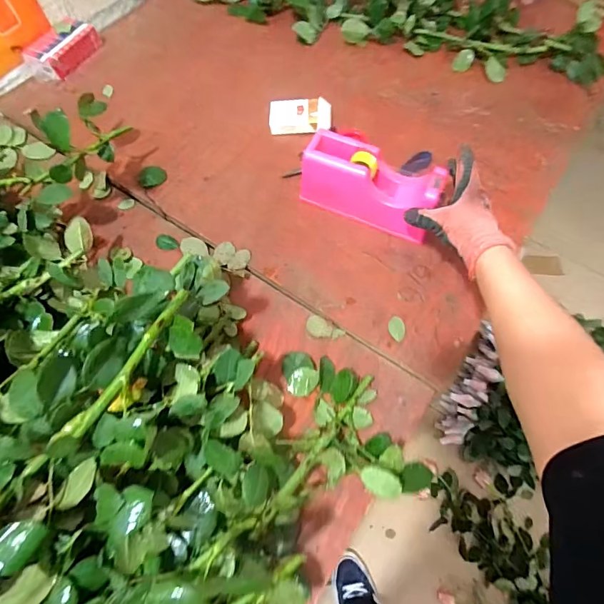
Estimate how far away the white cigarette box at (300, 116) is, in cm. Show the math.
Edge pixels: (268, 119), (331, 114)
Actual size ≈ 10.8 cm
Size in the image = √((331 - 268)² + (119 - 114)²) = 63 px
Focal length ≈ 410 px
Depth = focal length · actual size / size in the image = 410 · 10.8 / 63 = 70.3 cm
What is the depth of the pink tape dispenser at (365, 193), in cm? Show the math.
Edge pixels: (301, 158), (438, 204)
Actual size ≈ 21.1 cm
Size in the image = √((438 - 301)² + (204 - 158)²) = 145 px
Depth = focal length · actual size / size in the image = 410 · 21.1 / 145 = 59.7 cm
